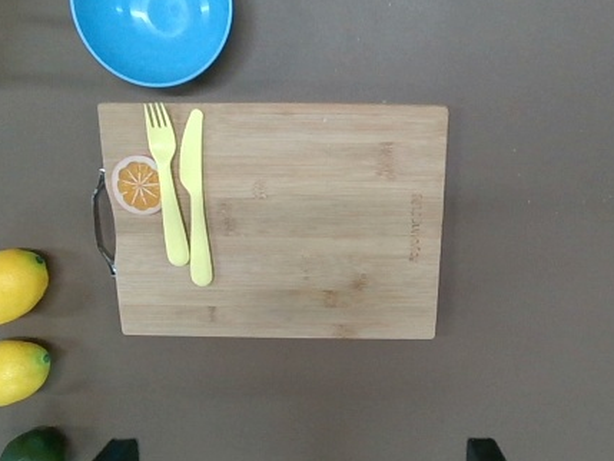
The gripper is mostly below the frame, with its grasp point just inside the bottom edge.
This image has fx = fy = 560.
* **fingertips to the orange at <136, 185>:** Left: 7.3 inches, up: 3.3 inches, forward: 14.8 inches.
